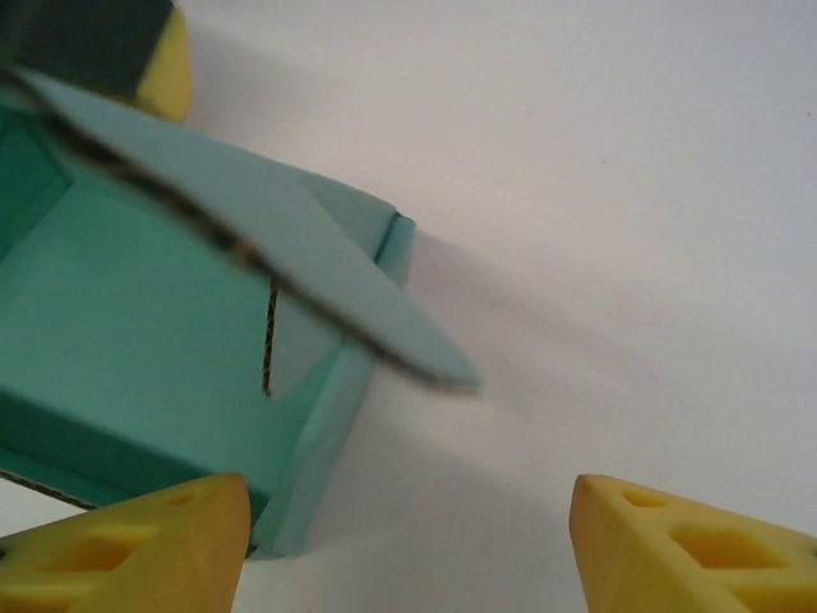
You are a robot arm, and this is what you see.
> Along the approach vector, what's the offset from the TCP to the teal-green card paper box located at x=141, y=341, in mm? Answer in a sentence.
Projected onto the approach axis, the distance from the fingertips to the teal-green card paper box located at x=141, y=341 comes to 77 millimetres.
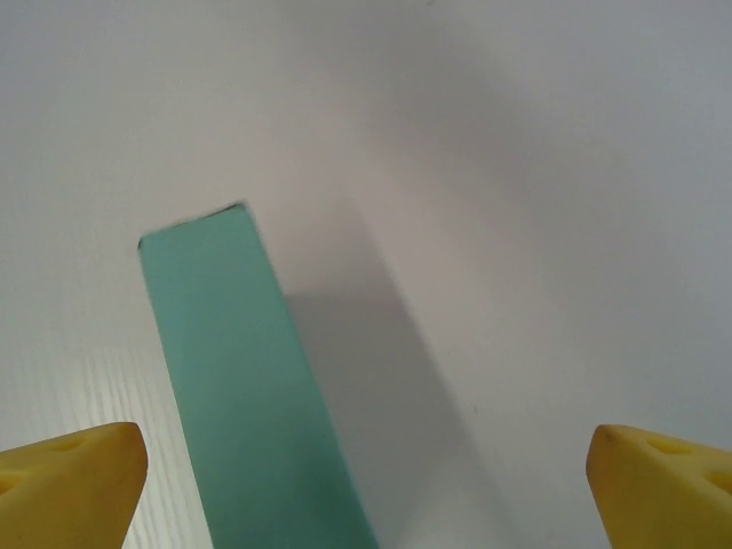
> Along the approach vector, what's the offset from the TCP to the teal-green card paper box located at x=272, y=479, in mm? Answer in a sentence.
Projected onto the approach axis, the distance from the fingertips to the teal-green card paper box located at x=272, y=479 comes to 19 millimetres.
